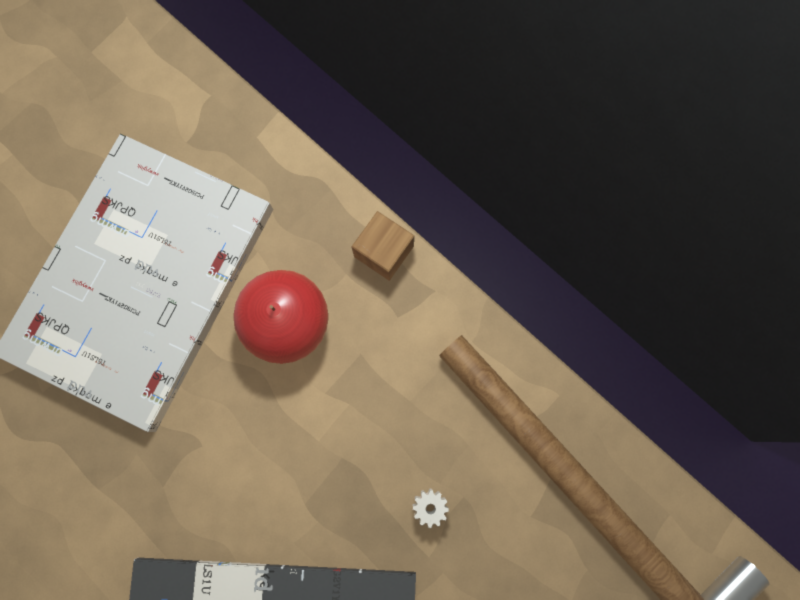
Question: Is it the book near (135, 283) or pixel (681, 239) that's closer to the camera?
Answer: The book near (135, 283), I think.

Question: Depth reading at the gear near (433, 514)?
Answer: 54.4 centimetres from the camera.

Question: How far off is the cube near (383, 245) from whoever took this picture?
Answer: 56.6 centimetres from the camera.

Question: Quick one: depth of pixel (161, 263)?
Answer: 58.1 centimetres or so.

